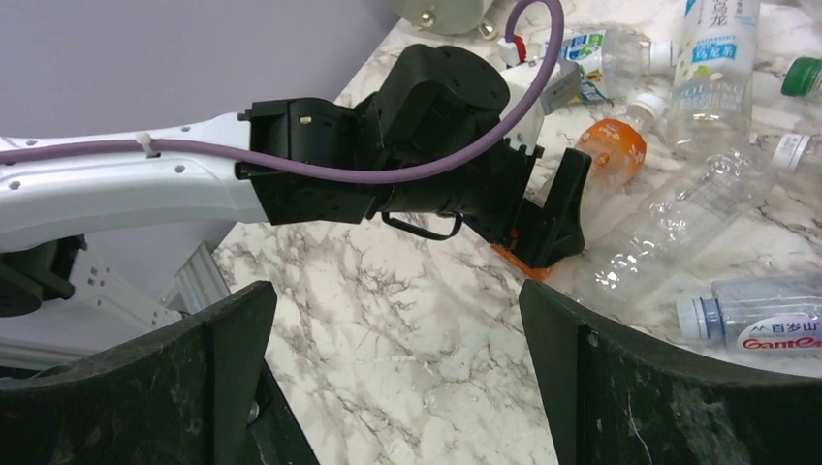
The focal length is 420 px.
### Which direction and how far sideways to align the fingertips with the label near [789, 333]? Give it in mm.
right by 268

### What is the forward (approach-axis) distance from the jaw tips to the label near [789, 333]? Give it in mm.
47

